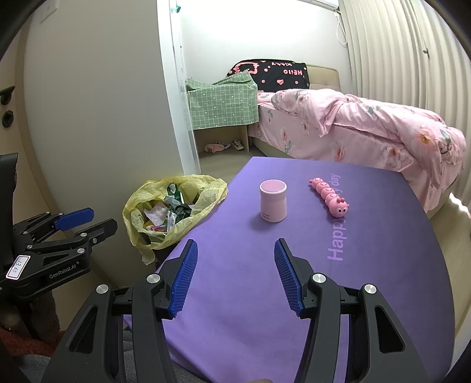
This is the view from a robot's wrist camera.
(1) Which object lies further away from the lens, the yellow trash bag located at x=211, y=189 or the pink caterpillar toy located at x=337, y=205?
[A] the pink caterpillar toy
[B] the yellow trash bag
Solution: B
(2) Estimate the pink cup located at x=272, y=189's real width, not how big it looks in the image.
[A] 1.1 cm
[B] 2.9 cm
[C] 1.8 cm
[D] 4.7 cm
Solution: D
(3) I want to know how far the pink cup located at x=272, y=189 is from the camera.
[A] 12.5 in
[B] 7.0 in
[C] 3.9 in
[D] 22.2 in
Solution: A
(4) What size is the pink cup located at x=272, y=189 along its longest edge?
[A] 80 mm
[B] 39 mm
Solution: A
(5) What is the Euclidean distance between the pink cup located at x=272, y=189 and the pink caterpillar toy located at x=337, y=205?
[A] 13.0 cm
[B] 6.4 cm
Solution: A
